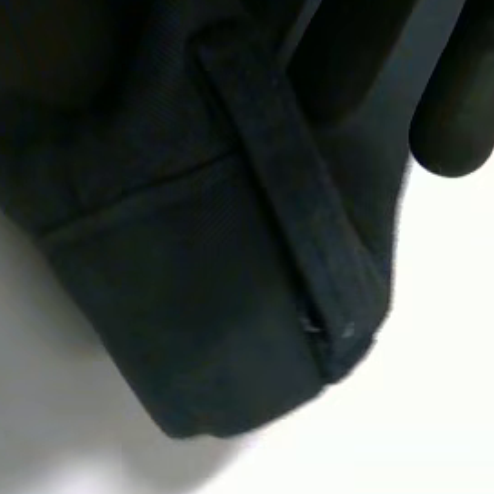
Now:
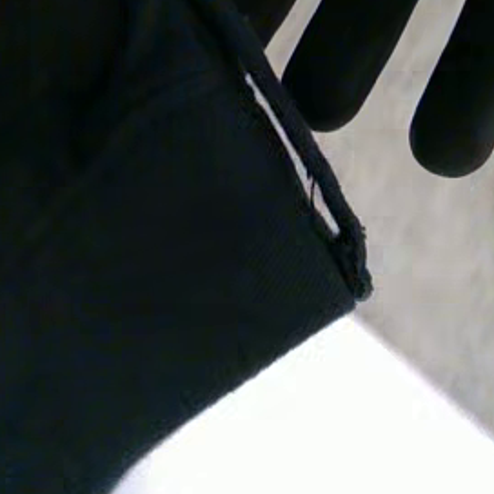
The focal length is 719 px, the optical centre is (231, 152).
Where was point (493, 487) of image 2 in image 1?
out of view
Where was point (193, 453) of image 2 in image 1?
[451, 283]
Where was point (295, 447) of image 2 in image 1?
out of view
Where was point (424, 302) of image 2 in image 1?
out of view
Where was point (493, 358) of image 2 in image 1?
out of view
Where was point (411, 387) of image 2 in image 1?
out of view
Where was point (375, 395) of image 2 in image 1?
out of view
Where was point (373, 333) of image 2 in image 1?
out of view
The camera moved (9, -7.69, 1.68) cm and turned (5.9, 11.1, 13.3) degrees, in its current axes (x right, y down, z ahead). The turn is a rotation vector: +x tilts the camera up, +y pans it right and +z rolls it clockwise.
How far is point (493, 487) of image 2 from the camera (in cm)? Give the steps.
In image 1: out of view, so can't triangulate
Depth ≈ 54.6 cm
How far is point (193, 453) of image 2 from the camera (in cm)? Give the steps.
In image 1: (451, 283)
Lens distortion: small
With the camera's turn undone = (451, 283) rotated by (-5.9, -11.1, -13.3) degrees = (341, 316)
Parallax in x = 341 − 193 = 148 px
Pixels from centre = 341 − 231 = 110 px
Depth = (focal length × move right − pixels from centre × move ahead) / parallax = (719 × 9 − 110 × 1.68) / 148 = (6471 − 184.8) / 148 = 6286.2 / 148 = 42.5 cm
